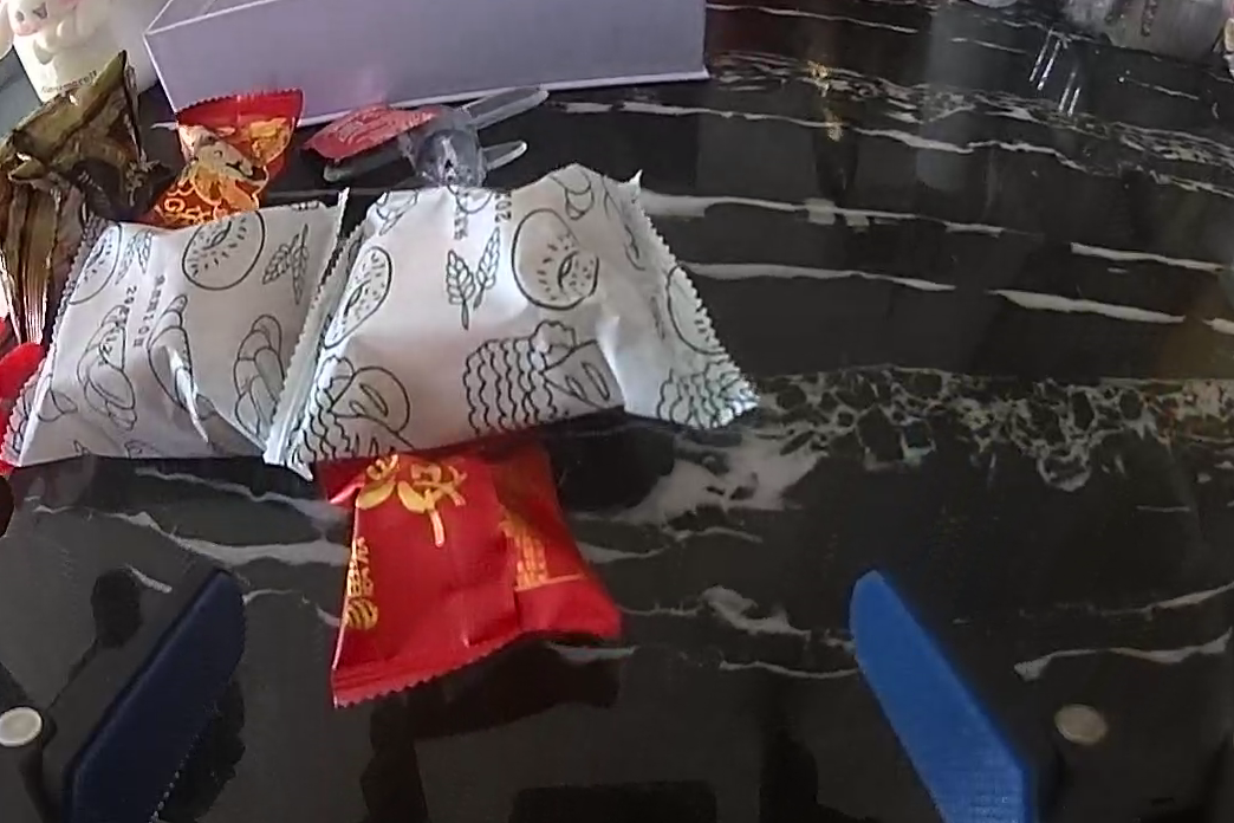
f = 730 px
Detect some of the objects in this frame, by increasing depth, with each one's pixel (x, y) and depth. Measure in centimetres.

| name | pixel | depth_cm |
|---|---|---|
| red snack packet | [455, 558] | 13.1 |
| white patterned snack packet | [449, 317] | 15.3 |
| white patterned snack packet | [167, 344] | 15.9 |
| red snack packet | [368, 128] | 22.5 |
| red snack packet | [234, 147] | 24.1 |

